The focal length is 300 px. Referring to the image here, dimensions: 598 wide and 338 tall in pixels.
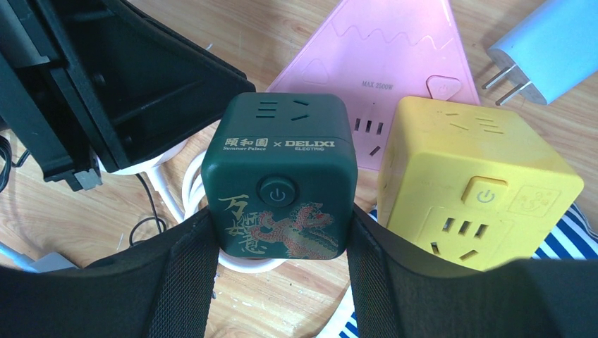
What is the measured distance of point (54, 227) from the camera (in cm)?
29.3

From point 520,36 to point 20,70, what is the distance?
21.5cm

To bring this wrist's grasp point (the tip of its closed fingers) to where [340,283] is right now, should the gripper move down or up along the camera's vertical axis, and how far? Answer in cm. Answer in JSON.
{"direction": "down", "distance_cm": 7.6}

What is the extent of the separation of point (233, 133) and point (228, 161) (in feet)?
0.051

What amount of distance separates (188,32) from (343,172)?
167 millimetres

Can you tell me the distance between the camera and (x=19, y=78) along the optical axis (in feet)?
0.309

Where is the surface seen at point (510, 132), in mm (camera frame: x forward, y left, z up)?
(123, -88, 14)

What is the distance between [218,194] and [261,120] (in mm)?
35

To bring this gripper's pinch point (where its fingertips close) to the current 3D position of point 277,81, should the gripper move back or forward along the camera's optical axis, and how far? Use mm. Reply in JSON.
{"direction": "forward", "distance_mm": 21}

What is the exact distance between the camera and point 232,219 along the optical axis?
115 mm

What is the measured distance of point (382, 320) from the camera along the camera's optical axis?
0.082m

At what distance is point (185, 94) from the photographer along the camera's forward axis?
14.7 cm

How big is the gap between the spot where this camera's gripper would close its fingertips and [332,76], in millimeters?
74

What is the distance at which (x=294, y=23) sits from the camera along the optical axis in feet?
0.633

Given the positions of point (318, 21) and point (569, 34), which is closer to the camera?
point (569, 34)

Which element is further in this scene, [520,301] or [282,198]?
[282,198]

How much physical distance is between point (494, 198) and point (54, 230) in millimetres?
363

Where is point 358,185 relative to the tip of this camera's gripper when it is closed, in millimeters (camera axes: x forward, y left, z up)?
(70, -51, 6)

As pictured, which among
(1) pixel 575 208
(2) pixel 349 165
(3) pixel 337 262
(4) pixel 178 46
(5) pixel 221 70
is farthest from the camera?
(3) pixel 337 262

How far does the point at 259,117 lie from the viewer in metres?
0.124

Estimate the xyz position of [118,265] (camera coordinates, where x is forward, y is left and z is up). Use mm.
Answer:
(71, 42, -23)

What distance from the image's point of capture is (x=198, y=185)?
233 mm

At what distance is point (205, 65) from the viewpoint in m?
0.144

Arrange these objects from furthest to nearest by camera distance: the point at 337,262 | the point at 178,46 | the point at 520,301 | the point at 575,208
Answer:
the point at 337,262, the point at 575,208, the point at 178,46, the point at 520,301

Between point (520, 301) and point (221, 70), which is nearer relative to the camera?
point (520, 301)

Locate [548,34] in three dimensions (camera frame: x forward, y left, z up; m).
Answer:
(0.148, -0.125, 0.065)

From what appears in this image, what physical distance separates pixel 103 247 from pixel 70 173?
217mm
